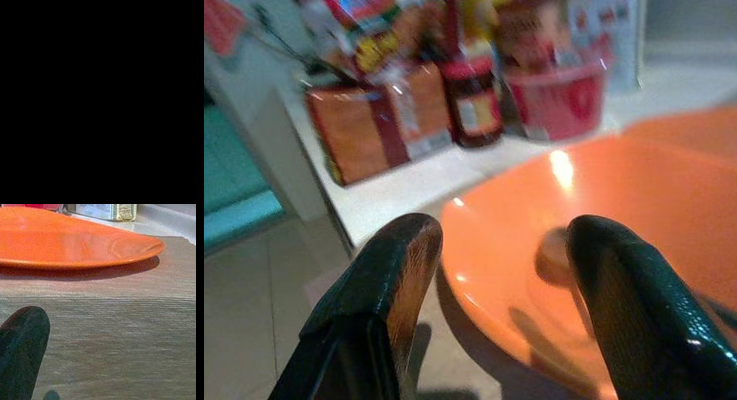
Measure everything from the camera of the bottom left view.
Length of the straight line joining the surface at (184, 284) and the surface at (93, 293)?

As the crow flies, the surface at (184, 284) to the surface at (93, 293) is 0.084 m.

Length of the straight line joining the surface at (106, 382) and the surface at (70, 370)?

As the crow flies, the surface at (106, 382) to the surface at (70, 370) is 0.036 m.

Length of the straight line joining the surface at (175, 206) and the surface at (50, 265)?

As the crow flies, the surface at (175, 206) to the surface at (50, 265) is 0.394 m.

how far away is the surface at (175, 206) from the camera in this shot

The depth of the surface at (175, 206) is 0.469 m.

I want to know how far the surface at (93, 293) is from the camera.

The range from the camera to the surface at (93, 293) is 0.164 m.

